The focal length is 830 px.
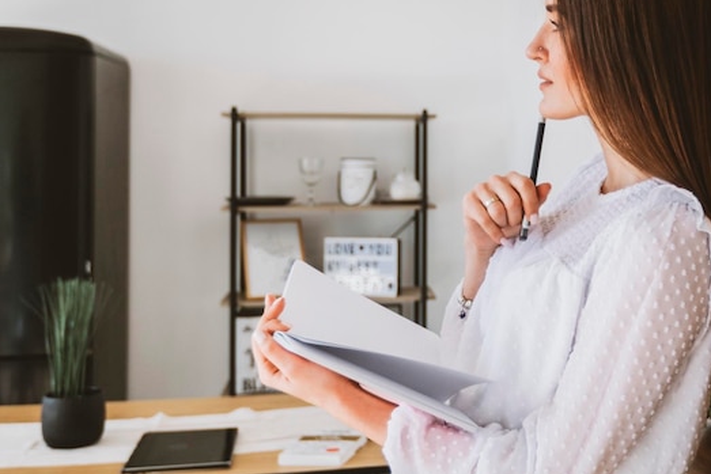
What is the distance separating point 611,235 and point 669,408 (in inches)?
7.3

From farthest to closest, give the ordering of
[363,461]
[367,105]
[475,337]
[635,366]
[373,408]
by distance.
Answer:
[367,105]
[363,461]
[475,337]
[373,408]
[635,366]

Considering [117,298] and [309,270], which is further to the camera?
[117,298]

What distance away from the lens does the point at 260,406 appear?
224 cm

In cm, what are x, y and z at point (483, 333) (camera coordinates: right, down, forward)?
(17, 13, 111)

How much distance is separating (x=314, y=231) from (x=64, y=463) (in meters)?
2.03

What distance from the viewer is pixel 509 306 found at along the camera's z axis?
3.21 feet

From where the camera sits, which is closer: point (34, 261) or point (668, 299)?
point (668, 299)

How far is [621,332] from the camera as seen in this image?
80 cm

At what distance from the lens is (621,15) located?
86 centimetres

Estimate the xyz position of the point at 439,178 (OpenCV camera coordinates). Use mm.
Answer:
(380, -263, 3725)

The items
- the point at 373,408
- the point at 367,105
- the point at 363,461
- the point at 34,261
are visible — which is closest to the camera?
the point at 373,408

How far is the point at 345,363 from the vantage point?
873 mm

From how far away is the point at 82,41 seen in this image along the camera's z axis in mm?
3065

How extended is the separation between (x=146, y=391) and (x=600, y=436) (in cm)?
312

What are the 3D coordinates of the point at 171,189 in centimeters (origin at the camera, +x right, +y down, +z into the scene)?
(-80, -21, 362)

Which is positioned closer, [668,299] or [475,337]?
[668,299]

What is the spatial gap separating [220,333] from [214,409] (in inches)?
57.7

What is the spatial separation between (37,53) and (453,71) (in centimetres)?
174

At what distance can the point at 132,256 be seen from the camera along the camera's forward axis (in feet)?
11.9

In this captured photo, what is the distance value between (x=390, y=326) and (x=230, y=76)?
8.70 feet

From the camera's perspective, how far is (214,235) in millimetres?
3645

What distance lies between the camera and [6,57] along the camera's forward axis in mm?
2989
